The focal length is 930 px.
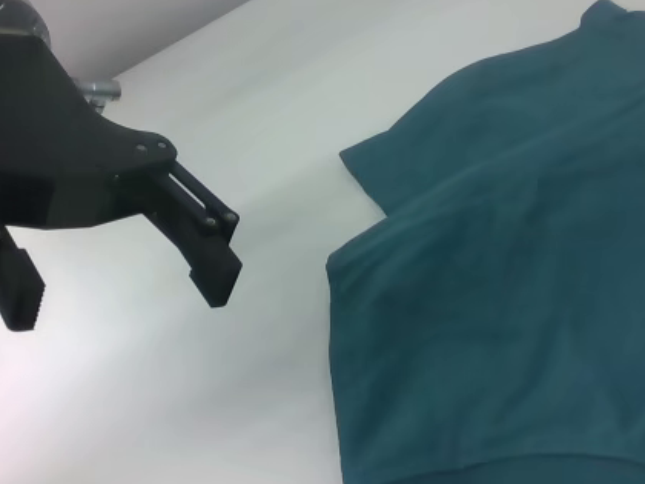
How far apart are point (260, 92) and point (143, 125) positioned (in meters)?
0.100

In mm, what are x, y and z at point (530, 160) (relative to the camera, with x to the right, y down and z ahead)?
(104, -41, 467)

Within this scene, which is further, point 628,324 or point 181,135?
point 181,135

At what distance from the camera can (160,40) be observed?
32.85 inches

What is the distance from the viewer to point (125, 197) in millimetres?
325

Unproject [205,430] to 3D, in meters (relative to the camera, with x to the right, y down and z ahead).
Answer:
(-0.053, 0.086, 0.420)

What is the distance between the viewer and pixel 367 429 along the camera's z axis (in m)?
0.376

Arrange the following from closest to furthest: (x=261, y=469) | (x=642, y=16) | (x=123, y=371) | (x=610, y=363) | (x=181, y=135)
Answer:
(x=610, y=363) < (x=261, y=469) < (x=123, y=371) < (x=642, y=16) < (x=181, y=135)

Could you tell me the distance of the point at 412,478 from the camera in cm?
34.7

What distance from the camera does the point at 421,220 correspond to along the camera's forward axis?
0.465 metres

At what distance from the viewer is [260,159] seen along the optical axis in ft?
1.942

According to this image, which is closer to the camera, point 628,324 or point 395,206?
point 628,324

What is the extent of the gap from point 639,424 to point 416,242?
156 millimetres

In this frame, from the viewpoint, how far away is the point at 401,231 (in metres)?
0.467

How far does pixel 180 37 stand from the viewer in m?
0.838

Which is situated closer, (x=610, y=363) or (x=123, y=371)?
(x=610, y=363)

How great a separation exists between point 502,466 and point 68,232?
0.375 m

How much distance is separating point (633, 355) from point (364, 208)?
192mm

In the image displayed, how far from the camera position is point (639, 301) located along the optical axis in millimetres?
368

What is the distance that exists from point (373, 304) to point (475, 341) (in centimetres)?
6.4

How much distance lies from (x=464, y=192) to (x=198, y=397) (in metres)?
0.166

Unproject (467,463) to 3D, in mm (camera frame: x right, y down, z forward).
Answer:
(53, 81, 343)

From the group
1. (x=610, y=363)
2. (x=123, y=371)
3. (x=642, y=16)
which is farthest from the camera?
(x=642, y=16)
